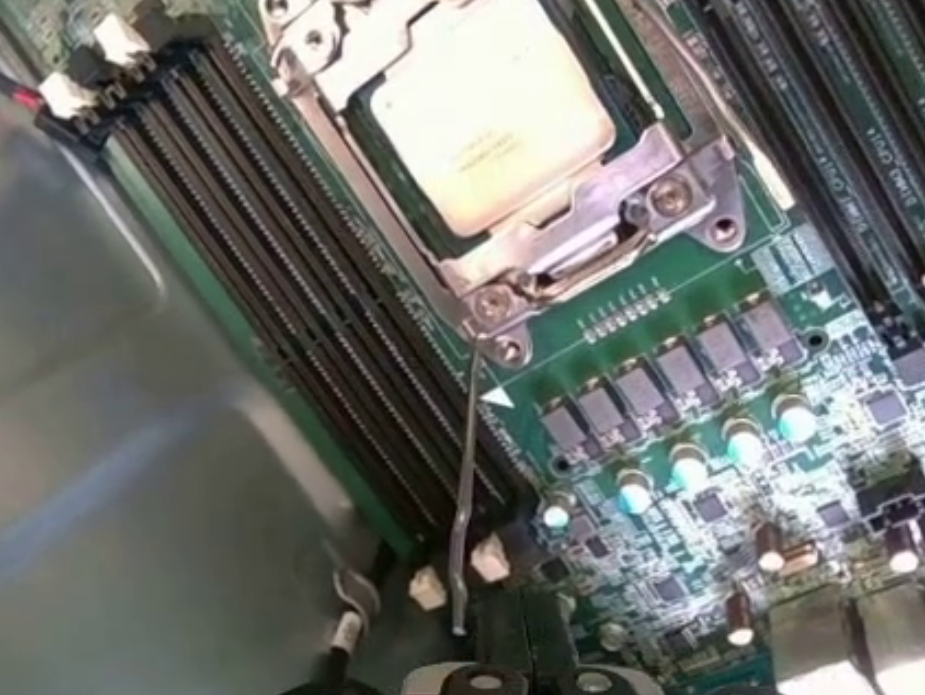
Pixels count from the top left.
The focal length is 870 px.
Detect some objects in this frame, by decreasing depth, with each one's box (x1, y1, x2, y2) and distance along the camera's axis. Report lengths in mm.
- black memory slot: [114, 39, 524, 546], 209 mm
- black cable: [311, 542, 397, 691], 208 mm

